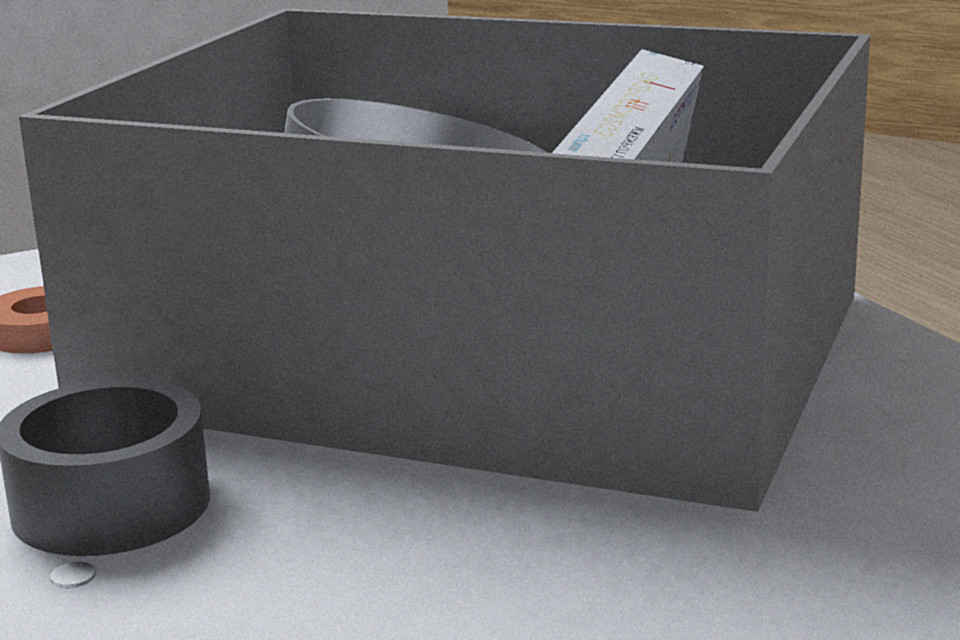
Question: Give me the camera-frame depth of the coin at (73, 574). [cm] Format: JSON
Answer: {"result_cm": 72.4}

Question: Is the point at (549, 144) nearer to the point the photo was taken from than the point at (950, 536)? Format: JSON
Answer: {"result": false}

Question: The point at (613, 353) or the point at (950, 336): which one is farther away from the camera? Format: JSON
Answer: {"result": "point at (950, 336)"}

